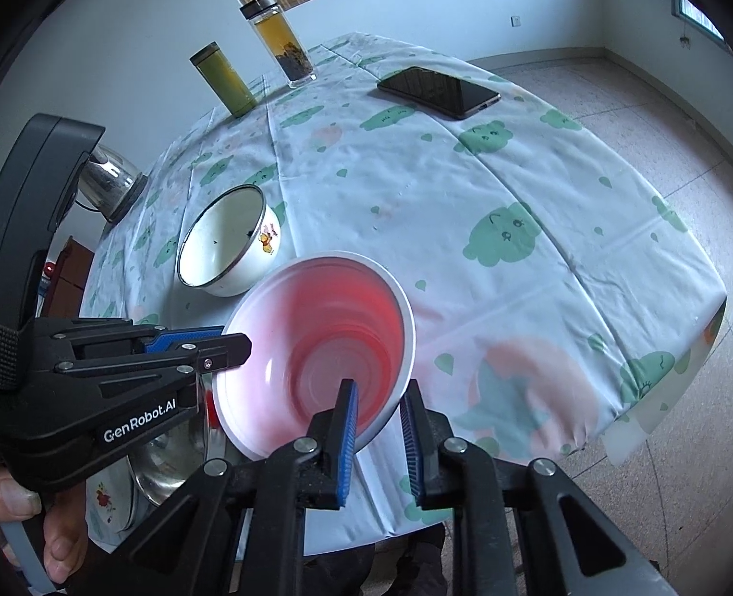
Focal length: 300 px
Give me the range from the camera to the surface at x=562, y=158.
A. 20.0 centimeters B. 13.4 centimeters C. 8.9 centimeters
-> A. 20.0 centimeters
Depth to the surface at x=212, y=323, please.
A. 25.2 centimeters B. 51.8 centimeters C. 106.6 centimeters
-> A. 25.2 centimeters
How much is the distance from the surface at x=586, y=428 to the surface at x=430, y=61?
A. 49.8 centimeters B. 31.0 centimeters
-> A. 49.8 centimeters
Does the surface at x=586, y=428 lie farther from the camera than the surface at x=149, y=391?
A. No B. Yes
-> B. Yes
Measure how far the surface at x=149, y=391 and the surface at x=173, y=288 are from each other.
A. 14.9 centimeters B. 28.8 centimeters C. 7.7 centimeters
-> B. 28.8 centimeters
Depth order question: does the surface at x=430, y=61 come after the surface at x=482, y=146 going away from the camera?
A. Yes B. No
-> A. Yes
